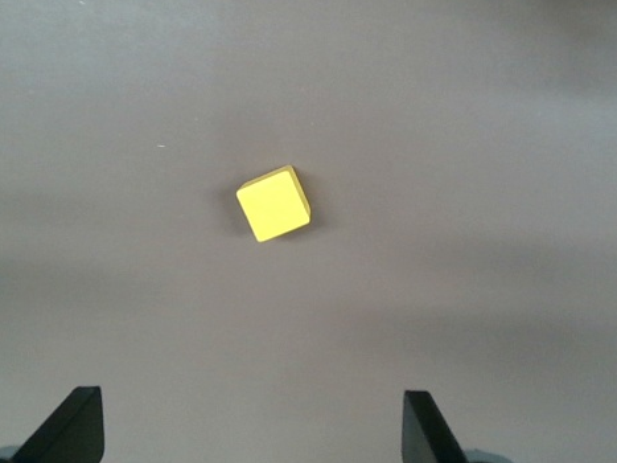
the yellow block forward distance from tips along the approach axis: 11.0 inches
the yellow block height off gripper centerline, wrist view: 1.5 inches up
